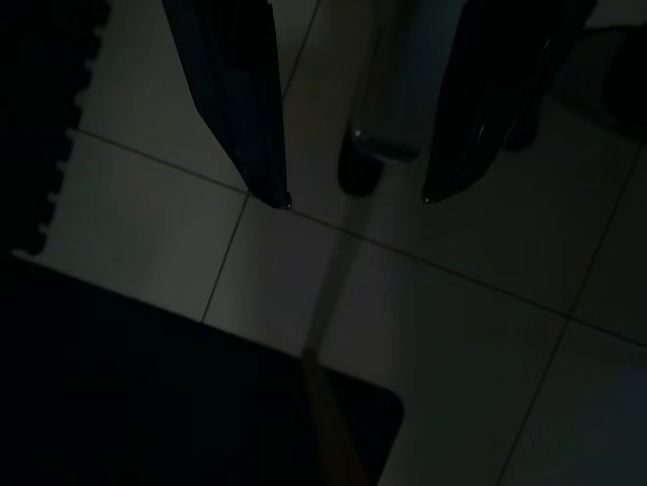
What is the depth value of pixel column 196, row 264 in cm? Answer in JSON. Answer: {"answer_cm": 67.2}
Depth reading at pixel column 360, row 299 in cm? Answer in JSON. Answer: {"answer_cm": 68.2}
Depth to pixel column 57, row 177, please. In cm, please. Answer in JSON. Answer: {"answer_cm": 64.6}
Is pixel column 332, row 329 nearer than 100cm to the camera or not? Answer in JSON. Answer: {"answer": true}
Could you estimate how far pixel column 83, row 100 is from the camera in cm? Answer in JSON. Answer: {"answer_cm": 63.5}
